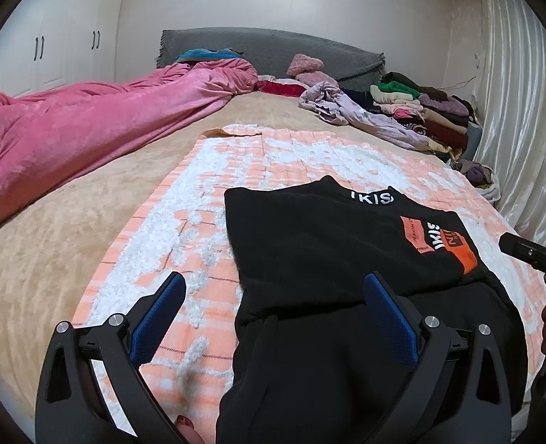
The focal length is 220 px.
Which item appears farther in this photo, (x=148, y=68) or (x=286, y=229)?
(x=148, y=68)

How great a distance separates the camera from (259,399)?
0.341 feet

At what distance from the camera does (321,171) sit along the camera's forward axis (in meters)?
0.402

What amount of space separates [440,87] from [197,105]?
259.4 centimetres

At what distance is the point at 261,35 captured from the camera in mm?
1437

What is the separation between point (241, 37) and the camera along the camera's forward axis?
4.712 feet

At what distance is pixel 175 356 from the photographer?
12.8 cm

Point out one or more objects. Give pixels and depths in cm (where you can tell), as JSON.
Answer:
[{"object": "orange-and-white blanket", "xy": [259, 162], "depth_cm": 39.4}, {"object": "pink quilt", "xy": [81, 130]}]

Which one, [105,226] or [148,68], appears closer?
[105,226]

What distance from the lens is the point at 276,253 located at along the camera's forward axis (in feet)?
0.656

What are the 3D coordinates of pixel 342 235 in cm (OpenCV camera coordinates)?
(7.3, 1.5, 22.1)

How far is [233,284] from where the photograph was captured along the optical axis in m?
0.192

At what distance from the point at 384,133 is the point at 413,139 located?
143mm

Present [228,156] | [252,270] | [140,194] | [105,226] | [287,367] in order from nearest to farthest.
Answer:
[287,367], [252,270], [105,226], [140,194], [228,156]

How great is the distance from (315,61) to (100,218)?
5.884 ft

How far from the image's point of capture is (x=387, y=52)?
1.489 metres

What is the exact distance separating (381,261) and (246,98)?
120.3 cm

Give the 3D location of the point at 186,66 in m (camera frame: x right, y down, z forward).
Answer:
(-0.614, -1.098, 1.178)
